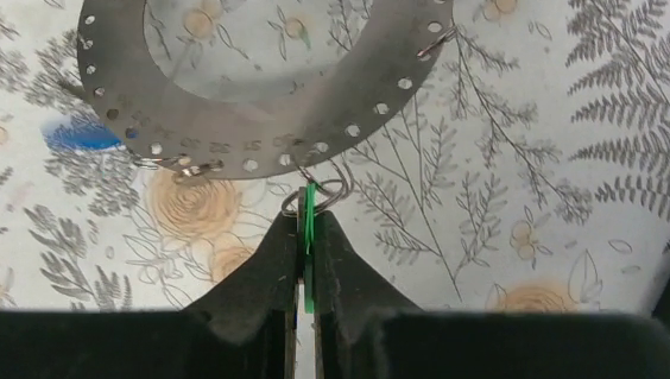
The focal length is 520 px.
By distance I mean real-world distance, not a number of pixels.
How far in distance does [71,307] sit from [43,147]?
0.08m

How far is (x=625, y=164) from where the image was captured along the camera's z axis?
0.24m

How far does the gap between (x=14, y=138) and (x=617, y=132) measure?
274 millimetres

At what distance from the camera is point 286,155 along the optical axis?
170 mm

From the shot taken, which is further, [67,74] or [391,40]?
[67,74]

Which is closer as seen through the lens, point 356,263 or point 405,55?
point 356,263

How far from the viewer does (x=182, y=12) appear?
0.21 metres

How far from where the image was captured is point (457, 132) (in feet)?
0.77

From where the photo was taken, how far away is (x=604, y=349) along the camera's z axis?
0.111 feet

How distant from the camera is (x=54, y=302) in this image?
0.24 m

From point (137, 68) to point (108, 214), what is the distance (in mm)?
78

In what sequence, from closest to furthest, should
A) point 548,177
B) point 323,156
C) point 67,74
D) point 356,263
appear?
point 356,263 < point 323,156 < point 67,74 < point 548,177

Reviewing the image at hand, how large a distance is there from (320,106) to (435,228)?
3.93 inches

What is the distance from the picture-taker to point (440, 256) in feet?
0.81

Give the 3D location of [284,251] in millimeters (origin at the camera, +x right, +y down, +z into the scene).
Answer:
(-11, 13, 110)

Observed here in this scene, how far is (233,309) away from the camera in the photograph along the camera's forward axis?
7.9 centimetres

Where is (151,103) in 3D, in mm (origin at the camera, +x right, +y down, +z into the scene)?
(-66, -31, 181)

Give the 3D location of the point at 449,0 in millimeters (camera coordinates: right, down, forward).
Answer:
(40, -65, 176)

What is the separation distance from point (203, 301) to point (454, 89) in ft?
0.58

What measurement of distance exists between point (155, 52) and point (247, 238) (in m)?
0.09

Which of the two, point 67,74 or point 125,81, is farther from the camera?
point 67,74

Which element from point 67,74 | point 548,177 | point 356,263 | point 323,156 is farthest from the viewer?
point 548,177

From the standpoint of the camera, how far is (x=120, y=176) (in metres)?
0.23
